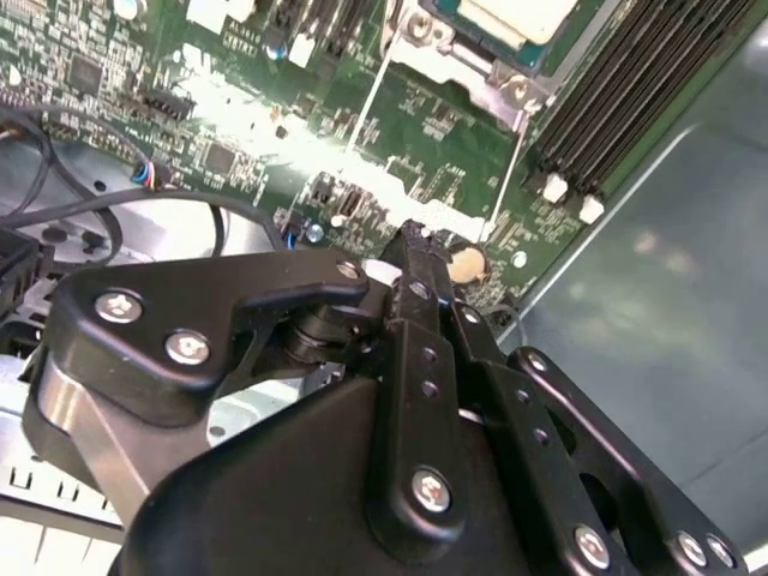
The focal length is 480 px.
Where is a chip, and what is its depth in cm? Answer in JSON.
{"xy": [87, 72], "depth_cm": 18.7}
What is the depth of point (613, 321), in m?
0.190
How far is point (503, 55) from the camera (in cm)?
18.0
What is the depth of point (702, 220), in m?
0.171
